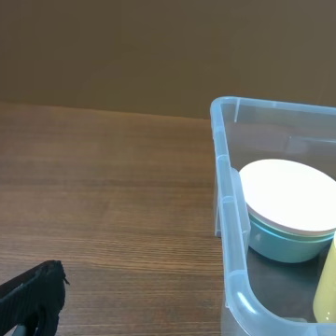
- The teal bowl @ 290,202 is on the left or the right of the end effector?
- Right
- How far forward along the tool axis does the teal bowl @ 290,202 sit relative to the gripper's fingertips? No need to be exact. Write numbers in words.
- One hundred eighty-two millimetres
